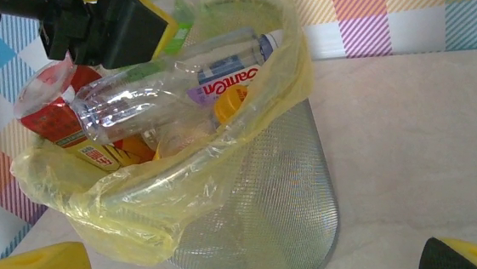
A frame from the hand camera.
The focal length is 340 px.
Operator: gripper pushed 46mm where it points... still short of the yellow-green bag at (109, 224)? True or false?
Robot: true
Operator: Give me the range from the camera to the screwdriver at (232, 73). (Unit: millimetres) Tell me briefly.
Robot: This image doesn't seem to have a screwdriver in it.
